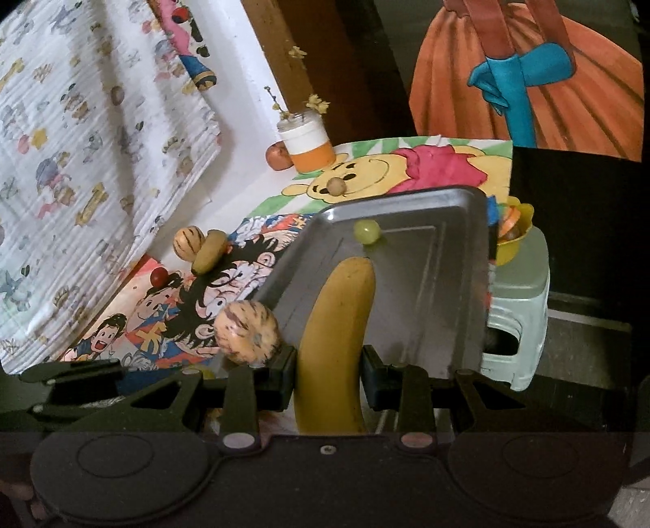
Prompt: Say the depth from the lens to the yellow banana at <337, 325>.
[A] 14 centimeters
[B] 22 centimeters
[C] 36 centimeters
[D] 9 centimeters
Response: A

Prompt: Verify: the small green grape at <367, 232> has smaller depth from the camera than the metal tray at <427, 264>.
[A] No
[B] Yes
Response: A

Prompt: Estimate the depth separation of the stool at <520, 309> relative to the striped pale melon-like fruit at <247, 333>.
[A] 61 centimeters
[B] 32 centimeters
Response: B

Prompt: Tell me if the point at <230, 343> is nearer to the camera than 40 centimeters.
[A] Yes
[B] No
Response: A

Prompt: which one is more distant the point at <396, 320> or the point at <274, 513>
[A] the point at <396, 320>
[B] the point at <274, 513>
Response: A

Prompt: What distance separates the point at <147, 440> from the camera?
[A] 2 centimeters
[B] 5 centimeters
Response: B

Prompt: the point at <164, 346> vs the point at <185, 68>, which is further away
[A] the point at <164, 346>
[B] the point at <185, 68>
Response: B

